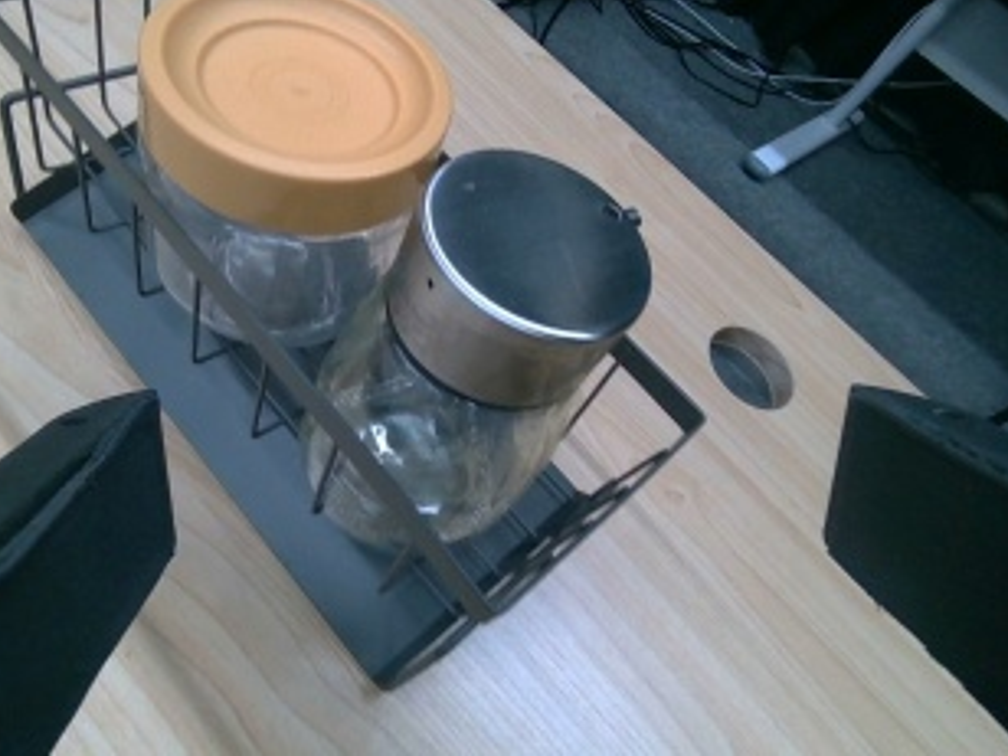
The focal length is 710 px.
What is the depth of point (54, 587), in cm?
6.2
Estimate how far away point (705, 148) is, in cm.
160.2
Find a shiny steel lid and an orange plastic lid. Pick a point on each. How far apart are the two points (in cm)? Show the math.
Shiny steel lid: pixel (522, 276), depth ≈ 13.7 cm
Orange plastic lid: pixel (296, 86), depth ≈ 18.3 cm
Difference across the image ≈ 7.6 cm
Depth difference = 18.3 - 13.7 = 4.6 cm
Total distance = √(difference across the image² + depth difference²) = √(7.6² + 4.6²) = 8.9 cm
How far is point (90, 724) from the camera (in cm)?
20.6
